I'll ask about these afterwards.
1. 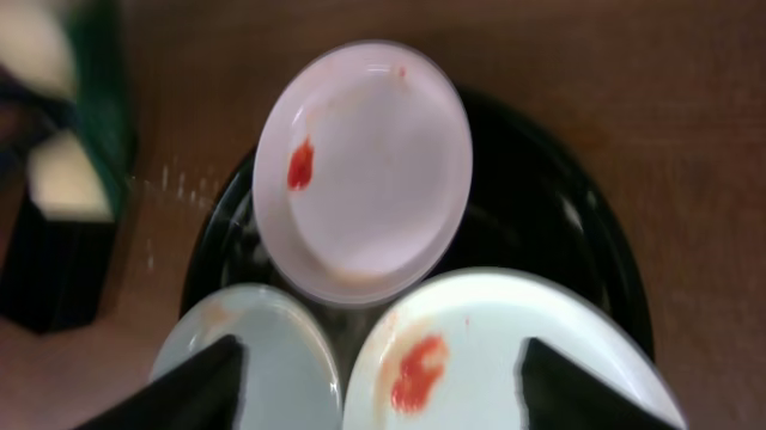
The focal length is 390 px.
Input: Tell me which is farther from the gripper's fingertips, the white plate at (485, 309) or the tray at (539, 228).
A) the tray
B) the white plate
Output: A
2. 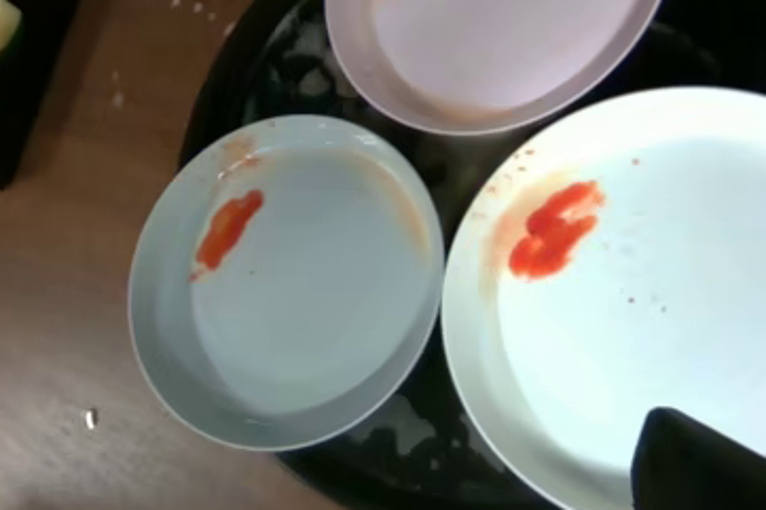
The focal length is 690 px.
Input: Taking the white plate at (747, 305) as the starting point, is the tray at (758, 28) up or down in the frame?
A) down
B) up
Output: B
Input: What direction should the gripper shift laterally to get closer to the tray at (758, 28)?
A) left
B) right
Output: B
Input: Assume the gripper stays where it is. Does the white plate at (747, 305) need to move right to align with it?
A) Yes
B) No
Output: B
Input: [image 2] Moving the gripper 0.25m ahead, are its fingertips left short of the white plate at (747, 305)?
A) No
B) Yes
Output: A
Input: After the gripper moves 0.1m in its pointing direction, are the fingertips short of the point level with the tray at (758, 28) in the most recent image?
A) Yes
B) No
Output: A
